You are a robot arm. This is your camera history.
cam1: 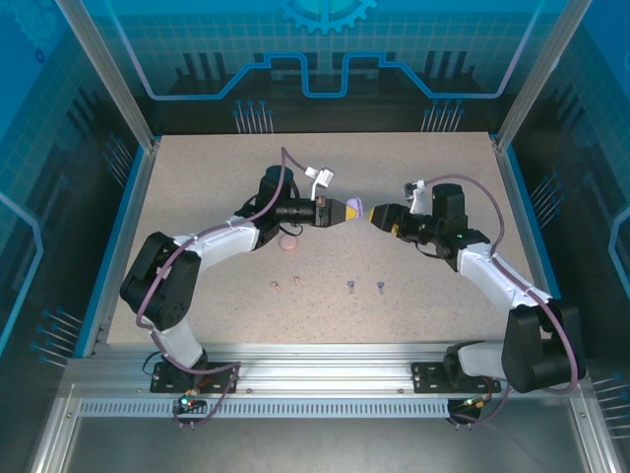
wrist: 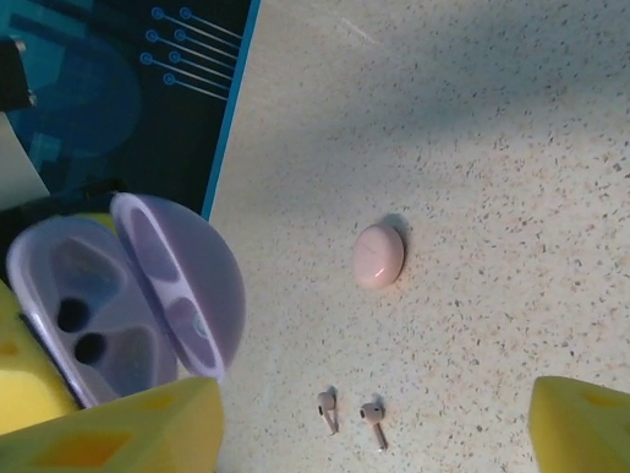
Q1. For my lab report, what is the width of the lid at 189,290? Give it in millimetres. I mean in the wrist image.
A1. Around 22 millimetres

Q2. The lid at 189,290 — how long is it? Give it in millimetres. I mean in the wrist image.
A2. Around 41 millimetres

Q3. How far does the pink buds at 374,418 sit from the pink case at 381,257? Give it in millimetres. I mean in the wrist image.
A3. Around 112 millimetres

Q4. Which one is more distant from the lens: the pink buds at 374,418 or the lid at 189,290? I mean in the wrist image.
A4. The pink buds

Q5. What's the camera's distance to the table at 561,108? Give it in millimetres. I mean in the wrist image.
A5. Around 275 millimetres

